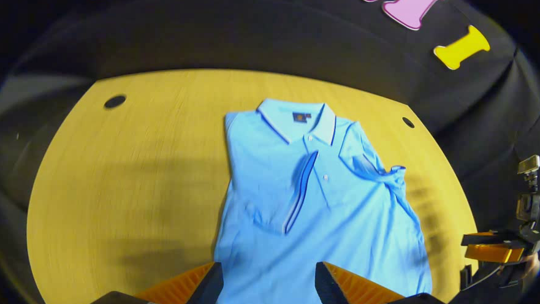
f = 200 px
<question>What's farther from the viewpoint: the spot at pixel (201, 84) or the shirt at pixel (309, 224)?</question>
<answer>spot at pixel (201, 84)</answer>
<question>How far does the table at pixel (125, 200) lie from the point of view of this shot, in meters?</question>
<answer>0.208</answer>
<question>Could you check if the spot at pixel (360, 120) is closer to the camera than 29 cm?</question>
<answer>no</answer>
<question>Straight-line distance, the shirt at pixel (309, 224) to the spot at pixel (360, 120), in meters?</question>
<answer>0.358</answer>
